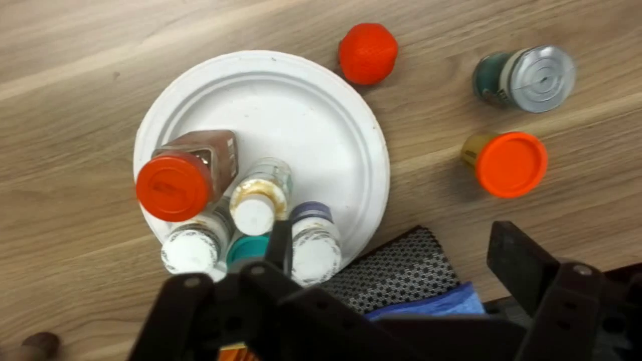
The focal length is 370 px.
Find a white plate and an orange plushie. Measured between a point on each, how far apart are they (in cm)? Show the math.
White plate: pixel (321, 130), depth ≈ 32.3 cm
Orange plushie: pixel (368, 54), depth ≈ 26.6 cm
Gap across the image ≈ 5.8 cm
Depth gap = 32.3 - 26.6 = 5.7 cm
Straight-line distance = √(gap across the image² + depth gap²) = √(5.8² + 5.7²) = 8.1 cm
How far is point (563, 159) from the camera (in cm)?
33.6
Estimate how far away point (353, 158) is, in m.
0.33
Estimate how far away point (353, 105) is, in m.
0.30
